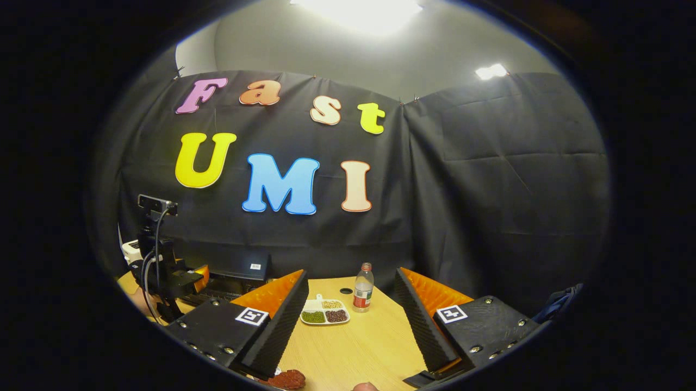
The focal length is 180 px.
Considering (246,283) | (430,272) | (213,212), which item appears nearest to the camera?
(246,283)

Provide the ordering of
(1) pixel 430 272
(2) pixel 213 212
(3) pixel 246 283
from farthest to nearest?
(1) pixel 430 272 > (2) pixel 213 212 > (3) pixel 246 283

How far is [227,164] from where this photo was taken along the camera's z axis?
2.121ft

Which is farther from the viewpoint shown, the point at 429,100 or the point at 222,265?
the point at 429,100

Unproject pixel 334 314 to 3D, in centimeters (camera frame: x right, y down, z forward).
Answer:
(-4.8, 40.8, 43.3)

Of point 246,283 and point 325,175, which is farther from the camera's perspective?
point 325,175

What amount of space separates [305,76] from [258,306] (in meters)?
1.258

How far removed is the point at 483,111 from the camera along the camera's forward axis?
66.0 cm

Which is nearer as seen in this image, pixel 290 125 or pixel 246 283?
pixel 246 283

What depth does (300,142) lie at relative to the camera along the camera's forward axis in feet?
2.593

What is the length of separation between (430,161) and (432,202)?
0.282 metres

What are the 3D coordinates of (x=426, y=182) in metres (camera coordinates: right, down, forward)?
(0.437, -0.108, 0.930)

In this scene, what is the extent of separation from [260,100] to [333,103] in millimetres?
429

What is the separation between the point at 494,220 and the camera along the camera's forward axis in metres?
0.604

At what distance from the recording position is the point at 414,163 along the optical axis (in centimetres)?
99.8

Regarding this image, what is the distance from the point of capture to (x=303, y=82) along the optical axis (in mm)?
825

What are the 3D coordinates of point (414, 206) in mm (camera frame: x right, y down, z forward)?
(376, 48, 970)

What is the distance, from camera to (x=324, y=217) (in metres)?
0.805

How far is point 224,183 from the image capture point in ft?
2.097

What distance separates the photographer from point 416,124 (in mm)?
1036

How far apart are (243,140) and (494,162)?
1222 mm

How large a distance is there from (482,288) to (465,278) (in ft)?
0.425

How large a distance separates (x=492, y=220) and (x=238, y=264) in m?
1.021
